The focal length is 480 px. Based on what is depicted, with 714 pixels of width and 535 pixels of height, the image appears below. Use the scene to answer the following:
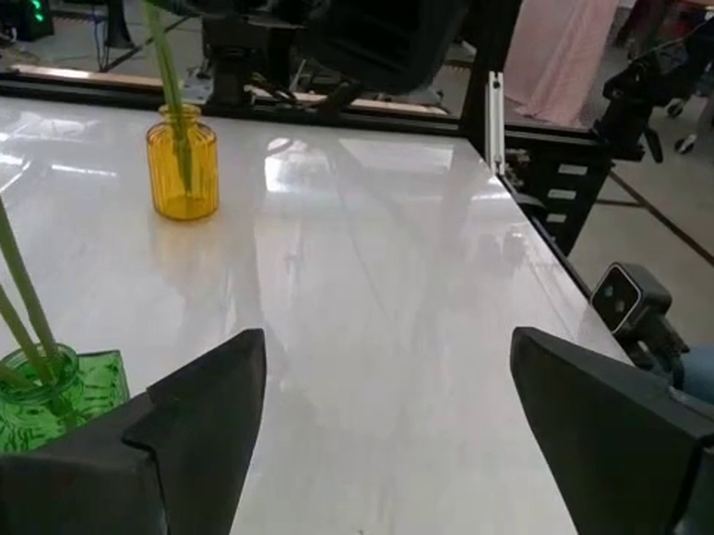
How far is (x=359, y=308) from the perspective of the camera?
377 millimetres

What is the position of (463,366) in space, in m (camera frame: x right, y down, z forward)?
(0.074, 0.069, 0.338)

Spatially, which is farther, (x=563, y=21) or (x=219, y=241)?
(x=563, y=21)

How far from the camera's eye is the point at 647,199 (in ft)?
10.007

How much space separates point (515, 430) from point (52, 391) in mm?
250

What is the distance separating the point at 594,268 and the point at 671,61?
172.1 cm

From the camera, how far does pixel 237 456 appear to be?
0.295 ft

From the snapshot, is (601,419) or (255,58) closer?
(601,419)

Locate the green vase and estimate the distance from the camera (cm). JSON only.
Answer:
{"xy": [36, 396], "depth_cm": 17.9}

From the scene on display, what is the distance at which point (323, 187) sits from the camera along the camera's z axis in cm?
54.8

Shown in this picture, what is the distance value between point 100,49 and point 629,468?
15.044 ft

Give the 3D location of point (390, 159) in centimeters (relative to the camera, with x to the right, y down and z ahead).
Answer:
(4.4, -14.3, 64.3)

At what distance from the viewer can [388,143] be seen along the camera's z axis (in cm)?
69.8

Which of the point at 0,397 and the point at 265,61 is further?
the point at 265,61

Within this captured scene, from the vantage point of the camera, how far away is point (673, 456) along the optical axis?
0.062 m

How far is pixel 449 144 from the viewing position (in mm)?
722

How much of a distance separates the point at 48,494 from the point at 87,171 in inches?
21.74

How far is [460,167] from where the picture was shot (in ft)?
2.139
